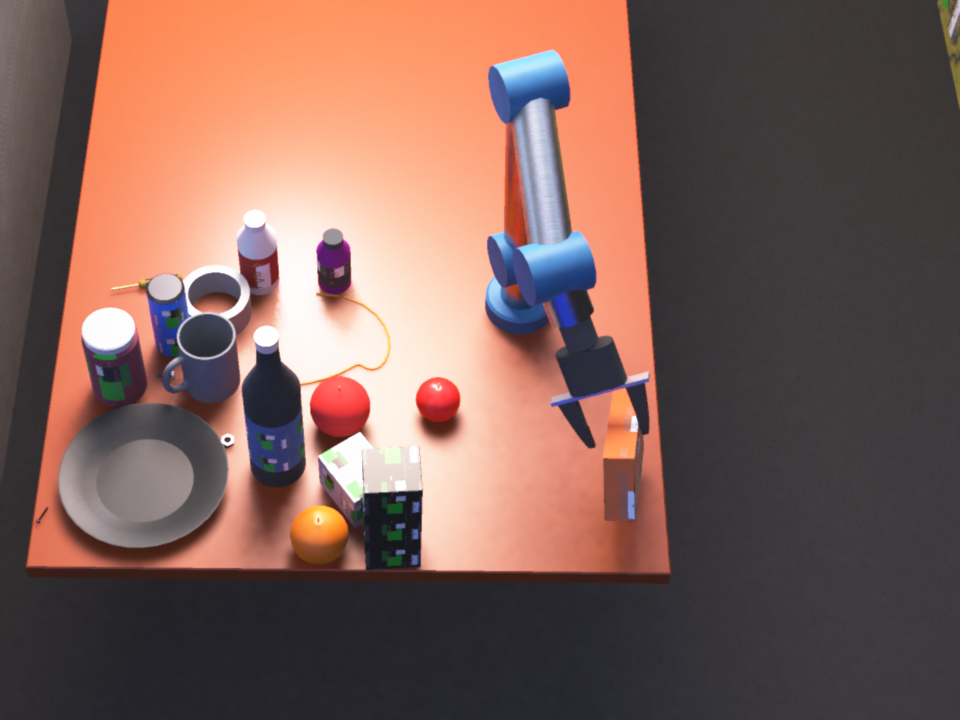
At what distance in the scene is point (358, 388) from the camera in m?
2.544

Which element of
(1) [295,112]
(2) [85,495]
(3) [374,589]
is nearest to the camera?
(2) [85,495]

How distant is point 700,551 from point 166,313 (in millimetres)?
1370

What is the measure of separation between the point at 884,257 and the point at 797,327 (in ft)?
0.916

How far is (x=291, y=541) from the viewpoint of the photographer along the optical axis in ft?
8.000

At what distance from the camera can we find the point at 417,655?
339.5 cm

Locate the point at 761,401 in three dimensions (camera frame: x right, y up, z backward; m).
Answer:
(0.566, -0.083, -3.743)

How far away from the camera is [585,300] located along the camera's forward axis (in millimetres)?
2347

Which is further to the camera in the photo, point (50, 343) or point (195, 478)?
point (50, 343)

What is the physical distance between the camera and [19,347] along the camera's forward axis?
3.713 metres

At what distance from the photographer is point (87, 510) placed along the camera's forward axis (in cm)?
248.5

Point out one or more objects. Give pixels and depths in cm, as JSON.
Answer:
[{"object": "bottle", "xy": [273, 415], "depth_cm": 238.4}, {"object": "plate", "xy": [143, 475], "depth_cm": 252.9}]

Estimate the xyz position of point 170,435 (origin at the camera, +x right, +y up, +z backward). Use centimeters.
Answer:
(-42.6, -10.4, -256.3)

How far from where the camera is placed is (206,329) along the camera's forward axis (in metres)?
2.590

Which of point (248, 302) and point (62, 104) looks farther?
point (62, 104)

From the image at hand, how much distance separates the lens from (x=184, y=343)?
101.48 inches

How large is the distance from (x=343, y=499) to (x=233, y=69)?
83.8cm

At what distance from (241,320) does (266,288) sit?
7.5cm
